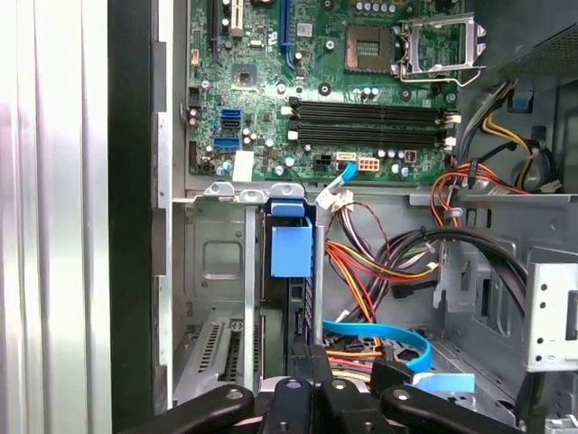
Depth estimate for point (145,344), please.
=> approximately 16.6 centimeters
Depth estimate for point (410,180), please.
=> approximately 33.6 centimeters
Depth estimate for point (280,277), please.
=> approximately 18.6 centimeters
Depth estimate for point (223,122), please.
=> approximately 31.1 centimeters
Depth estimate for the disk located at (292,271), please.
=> approximately 18.6 centimeters
